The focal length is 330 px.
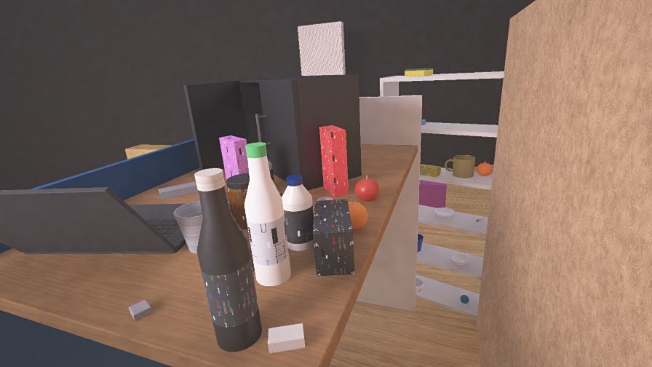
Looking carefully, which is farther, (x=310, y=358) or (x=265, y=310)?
(x=265, y=310)

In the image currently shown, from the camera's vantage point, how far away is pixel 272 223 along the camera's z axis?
507 mm

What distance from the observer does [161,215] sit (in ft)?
2.691

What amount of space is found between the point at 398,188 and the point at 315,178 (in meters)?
0.239

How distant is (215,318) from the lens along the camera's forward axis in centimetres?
40.7

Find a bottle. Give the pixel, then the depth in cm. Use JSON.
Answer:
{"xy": [297, 214], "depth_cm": 61.5}

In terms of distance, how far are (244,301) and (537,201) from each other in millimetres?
584

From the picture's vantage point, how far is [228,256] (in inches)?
14.80

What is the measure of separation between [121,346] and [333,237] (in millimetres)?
341

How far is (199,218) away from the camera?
618mm

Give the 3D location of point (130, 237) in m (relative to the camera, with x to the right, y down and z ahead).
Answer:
(-0.364, 0.101, 0.612)

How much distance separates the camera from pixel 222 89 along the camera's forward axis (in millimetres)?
1166

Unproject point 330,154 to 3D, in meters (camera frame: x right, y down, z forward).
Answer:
(0.011, -0.078, 0.868)

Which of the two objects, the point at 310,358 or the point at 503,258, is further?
the point at 503,258

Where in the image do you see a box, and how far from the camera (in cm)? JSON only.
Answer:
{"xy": [333, 238], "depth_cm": 53.3}

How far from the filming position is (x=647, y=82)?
0.999 feet

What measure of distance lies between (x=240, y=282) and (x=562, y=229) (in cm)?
47.7

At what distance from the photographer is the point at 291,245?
64.2 centimetres

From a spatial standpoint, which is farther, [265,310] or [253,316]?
[265,310]
